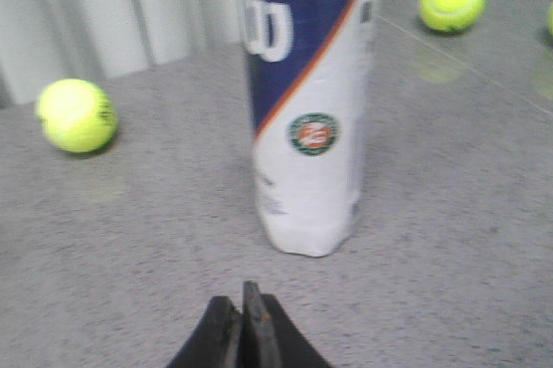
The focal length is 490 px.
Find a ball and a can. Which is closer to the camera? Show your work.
Ball: pixel (75, 111), depth ~ 44.1 cm
Can: pixel (309, 47), depth ~ 23.3 cm
Comparison: 23.3 < 44.1
Closer to the camera: can
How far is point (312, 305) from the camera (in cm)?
33.2
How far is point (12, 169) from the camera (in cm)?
48.5
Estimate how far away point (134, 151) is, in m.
0.48
